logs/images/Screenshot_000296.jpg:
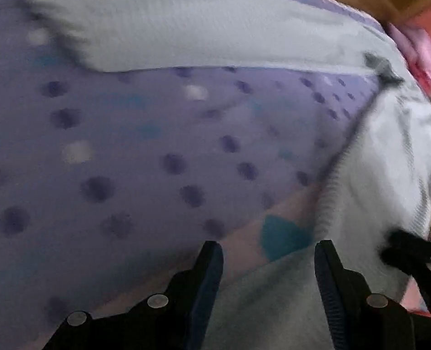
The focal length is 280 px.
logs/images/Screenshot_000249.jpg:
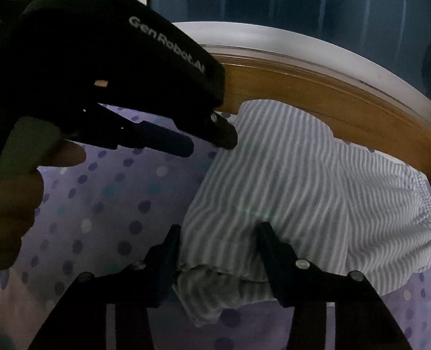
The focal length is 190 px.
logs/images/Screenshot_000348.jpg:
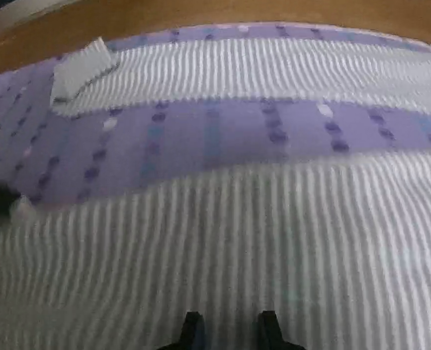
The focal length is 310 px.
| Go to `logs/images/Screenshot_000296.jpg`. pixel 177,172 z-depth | 13.8 cm |
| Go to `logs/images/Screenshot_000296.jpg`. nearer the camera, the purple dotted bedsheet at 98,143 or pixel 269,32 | The purple dotted bedsheet at 98,143 |
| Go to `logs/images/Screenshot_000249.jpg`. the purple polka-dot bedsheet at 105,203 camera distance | 15.9 cm |
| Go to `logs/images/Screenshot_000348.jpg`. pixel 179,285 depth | 13.7 cm |
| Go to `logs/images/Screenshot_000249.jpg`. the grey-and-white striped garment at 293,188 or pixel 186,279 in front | Pixel 186,279 |
